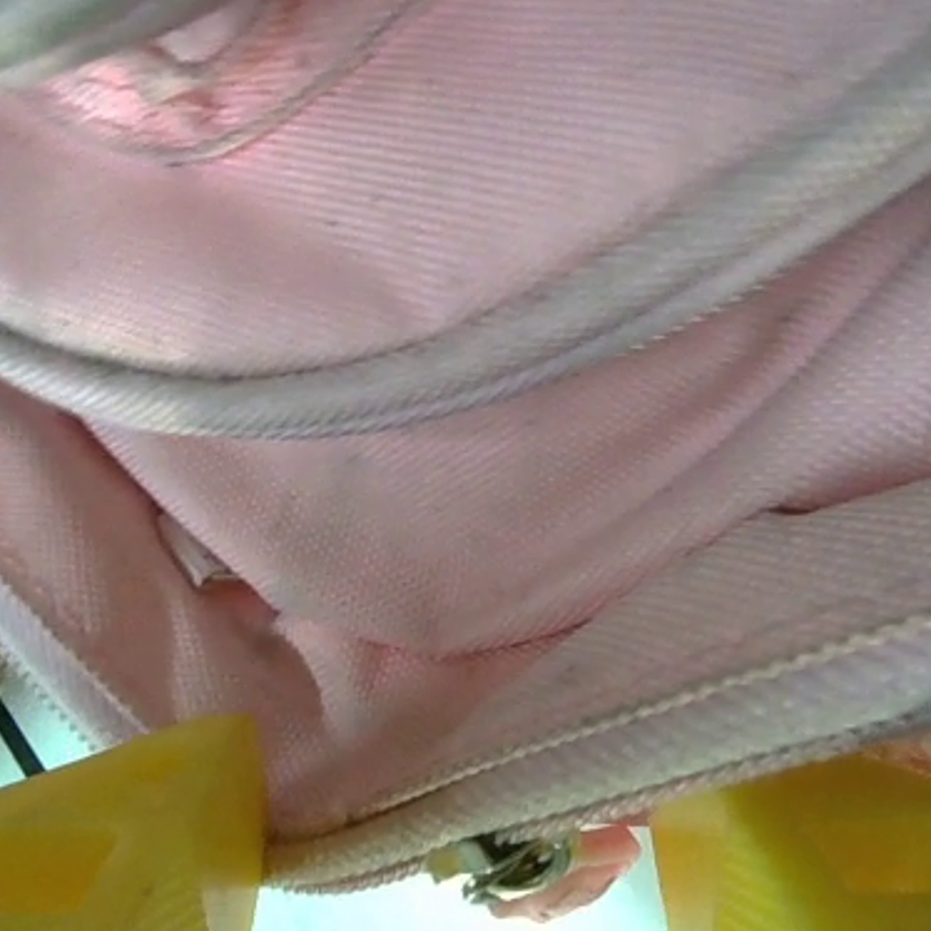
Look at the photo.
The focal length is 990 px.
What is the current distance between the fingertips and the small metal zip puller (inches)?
0.5 inches
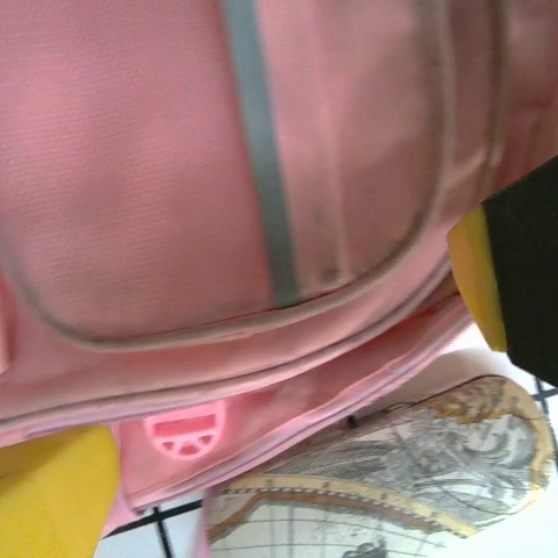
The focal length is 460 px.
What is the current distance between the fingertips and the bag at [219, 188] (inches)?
3.4 inches
